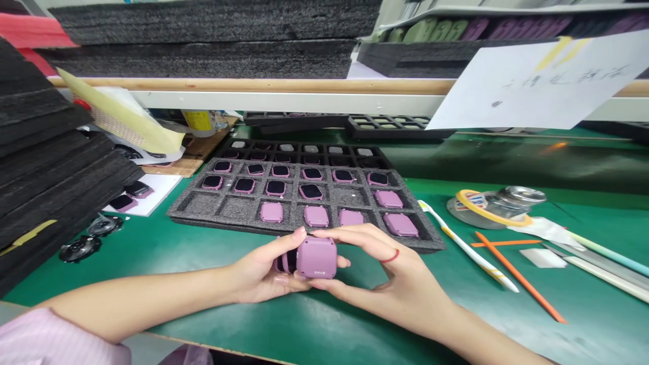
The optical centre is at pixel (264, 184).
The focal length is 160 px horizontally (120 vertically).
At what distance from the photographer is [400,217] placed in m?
0.271

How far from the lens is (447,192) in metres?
0.370

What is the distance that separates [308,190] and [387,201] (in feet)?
0.477

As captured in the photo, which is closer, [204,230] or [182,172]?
[204,230]

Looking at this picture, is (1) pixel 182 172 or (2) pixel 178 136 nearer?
(2) pixel 178 136

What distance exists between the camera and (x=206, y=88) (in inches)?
8.85

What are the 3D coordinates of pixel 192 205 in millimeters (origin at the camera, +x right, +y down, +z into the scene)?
(-139, 54, 313)

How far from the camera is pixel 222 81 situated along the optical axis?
219 mm

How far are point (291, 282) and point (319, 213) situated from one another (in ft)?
0.493

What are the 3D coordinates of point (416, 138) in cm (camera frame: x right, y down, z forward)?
(50.4, -20.4, 54.0)

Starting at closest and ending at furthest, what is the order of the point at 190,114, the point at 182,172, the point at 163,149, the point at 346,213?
the point at 346,213 < the point at 163,149 < the point at 182,172 < the point at 190,114

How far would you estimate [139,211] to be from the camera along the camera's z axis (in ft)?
1.057

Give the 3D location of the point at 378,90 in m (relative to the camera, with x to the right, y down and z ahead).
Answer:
(0.139, -0.153, 0.198)

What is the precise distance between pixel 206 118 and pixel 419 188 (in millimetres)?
608

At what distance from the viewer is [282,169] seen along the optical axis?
0.377 meters

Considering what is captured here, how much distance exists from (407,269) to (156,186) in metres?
0.446

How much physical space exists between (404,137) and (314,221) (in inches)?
21.50

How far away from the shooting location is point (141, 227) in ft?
1.013

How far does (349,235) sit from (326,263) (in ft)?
0.138

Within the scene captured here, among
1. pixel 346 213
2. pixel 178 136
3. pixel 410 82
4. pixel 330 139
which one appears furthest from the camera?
pixel 330 139

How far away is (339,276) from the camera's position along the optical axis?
9.50 inches

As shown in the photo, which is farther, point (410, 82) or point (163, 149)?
point (163, 149)

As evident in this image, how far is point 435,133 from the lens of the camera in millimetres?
533
